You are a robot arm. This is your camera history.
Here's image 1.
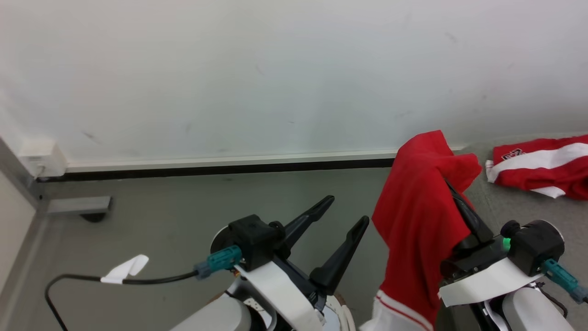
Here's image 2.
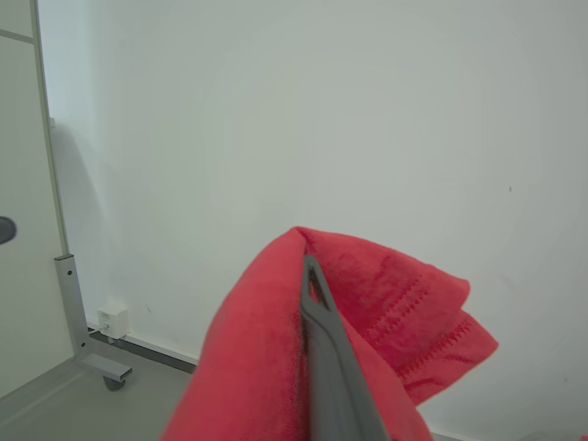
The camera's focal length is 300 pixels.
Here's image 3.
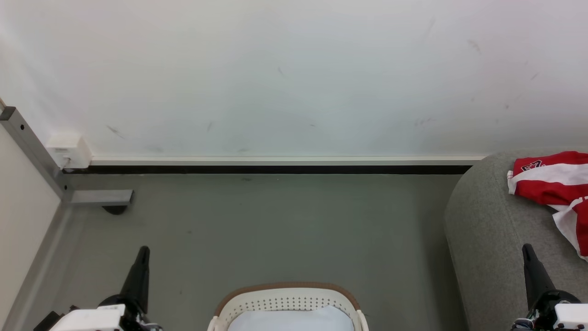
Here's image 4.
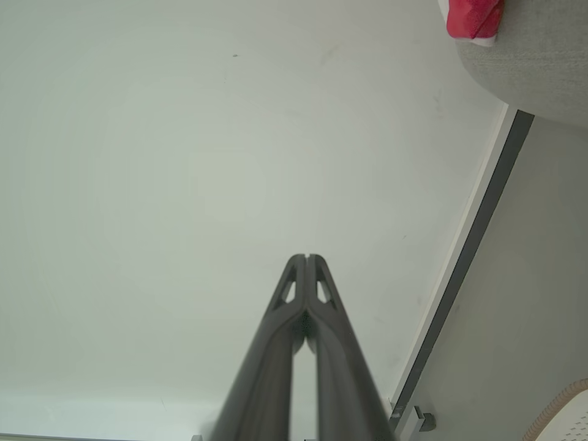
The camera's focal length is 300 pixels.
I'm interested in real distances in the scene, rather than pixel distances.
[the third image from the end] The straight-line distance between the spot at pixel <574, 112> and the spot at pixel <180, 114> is 74.7 cm.
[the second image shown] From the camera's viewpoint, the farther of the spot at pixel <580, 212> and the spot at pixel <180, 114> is the spot at pixel <180, 114>.
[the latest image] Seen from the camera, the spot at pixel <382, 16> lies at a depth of 51.2 cm.
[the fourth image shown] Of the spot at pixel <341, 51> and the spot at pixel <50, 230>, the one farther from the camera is the spot at pixel <50, 230>.
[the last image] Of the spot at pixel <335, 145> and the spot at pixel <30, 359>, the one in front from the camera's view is the spot at pixel <335, 145>.
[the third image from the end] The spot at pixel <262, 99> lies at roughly 63.5 cm from the camera.
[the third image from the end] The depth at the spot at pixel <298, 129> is 61.6 cm.
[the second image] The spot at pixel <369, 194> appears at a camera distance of 58.2 cm.
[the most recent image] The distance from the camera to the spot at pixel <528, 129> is 59.2 cm.
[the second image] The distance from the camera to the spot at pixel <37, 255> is 72.6 cm.
